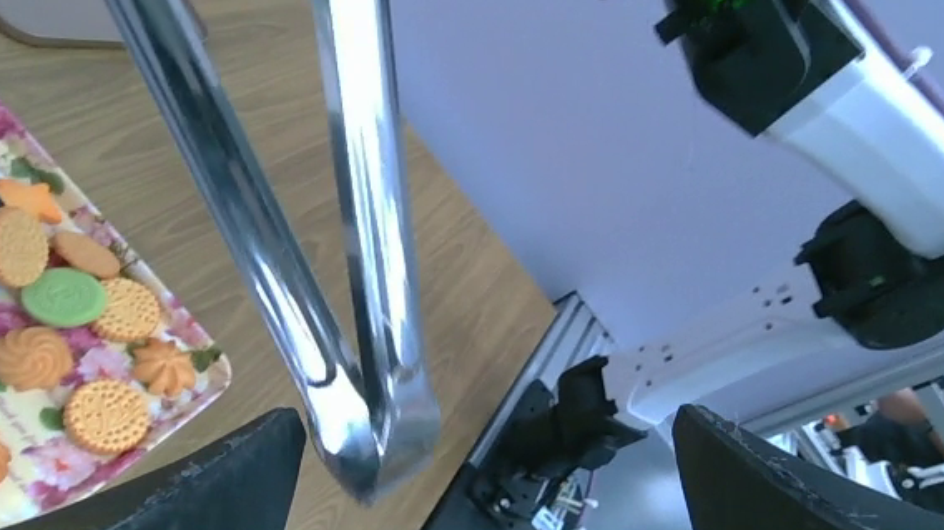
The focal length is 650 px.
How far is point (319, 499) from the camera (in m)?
0.50
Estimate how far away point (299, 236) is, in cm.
60.7
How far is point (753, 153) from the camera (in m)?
0.73
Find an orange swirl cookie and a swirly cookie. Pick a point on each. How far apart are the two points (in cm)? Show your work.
Orange swirl cookie: at (27, 356), depth ≈ 38.2 cm
Swirly cookie: at (163, 368), depth ≈ 44.0 cm
Offset in the image plane ≈ 5.3 cm
Depth offset = 44.0 - 38.2 = 5.8 cm
Straight-line distance = sqrt(offset in the image plane^2 + depth offset^2) = sqrt(5.3^2 + 5.8^2) = 7.9 cm
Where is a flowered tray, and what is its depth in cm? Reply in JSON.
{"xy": [52, 476], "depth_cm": 37.7}
